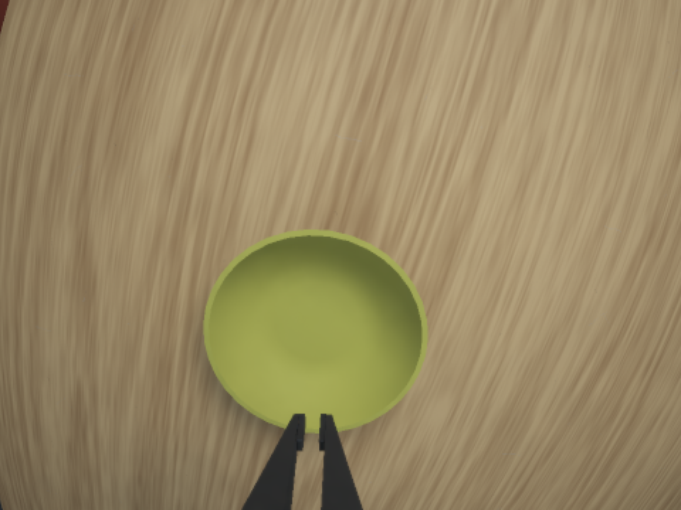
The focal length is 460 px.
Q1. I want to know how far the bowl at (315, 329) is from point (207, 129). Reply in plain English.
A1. Best guess: 12.8 centimetres.

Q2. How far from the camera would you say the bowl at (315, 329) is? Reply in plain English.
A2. Roughly 26.0 centimetres from the viewpoint.

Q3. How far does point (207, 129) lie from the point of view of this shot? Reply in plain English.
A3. It's roughly 23.6 centimetres from the lens.

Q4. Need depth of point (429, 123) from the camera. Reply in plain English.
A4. Roughly 23.4 centimetres from the viewpoint.

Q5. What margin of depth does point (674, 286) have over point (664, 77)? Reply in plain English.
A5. About 3.5 centimetres further away.

